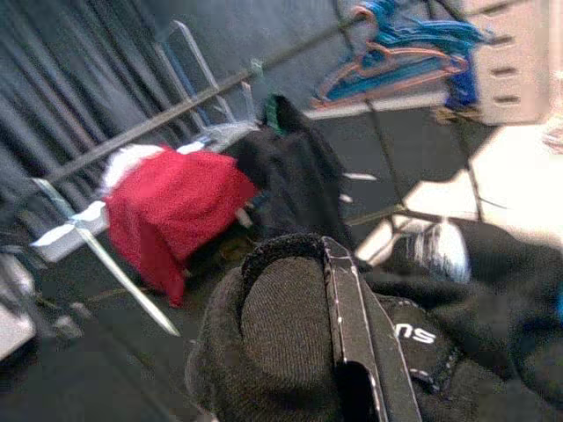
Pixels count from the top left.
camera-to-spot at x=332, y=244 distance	9.8 centimeters
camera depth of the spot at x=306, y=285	8.7 centimeters
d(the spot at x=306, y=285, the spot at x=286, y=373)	2.5 centimeters
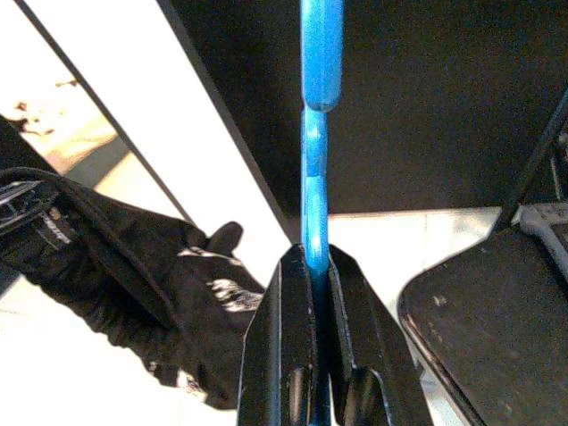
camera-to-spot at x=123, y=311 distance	33.3 centimeters
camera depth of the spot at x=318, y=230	9.2 centimeters
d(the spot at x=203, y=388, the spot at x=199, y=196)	85.0 centimeters
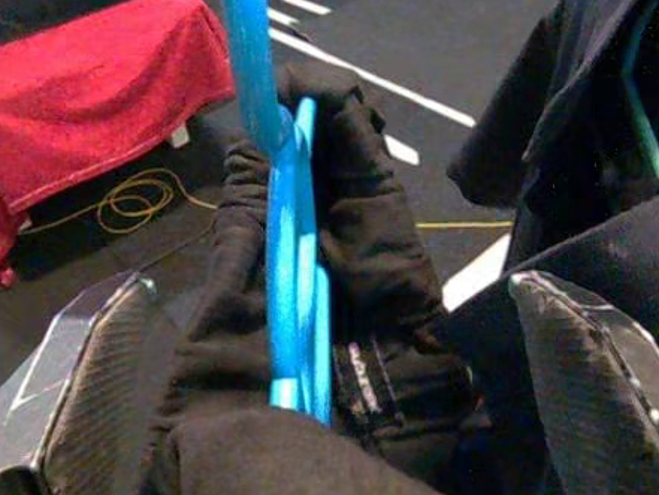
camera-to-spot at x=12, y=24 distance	10.6 centimeters
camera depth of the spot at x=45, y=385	7.6 centimeters
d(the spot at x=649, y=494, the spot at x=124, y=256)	127.2 centimeters
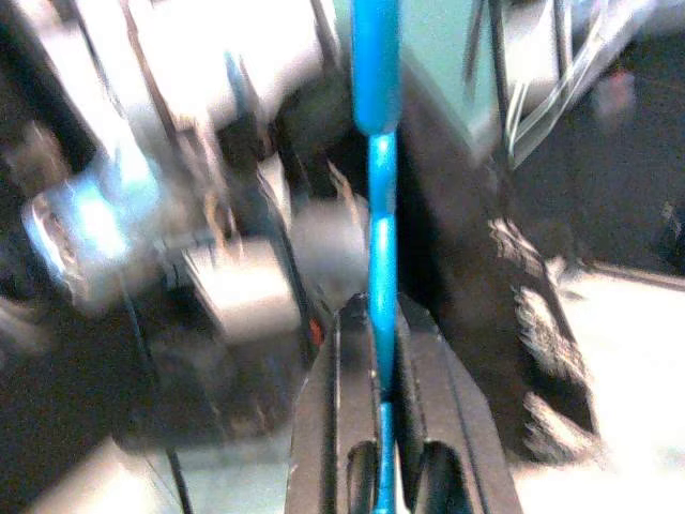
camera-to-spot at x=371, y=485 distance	6.8 centimeters
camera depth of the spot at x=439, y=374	7.6 centimeters
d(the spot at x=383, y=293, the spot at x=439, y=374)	2.0 centimeters
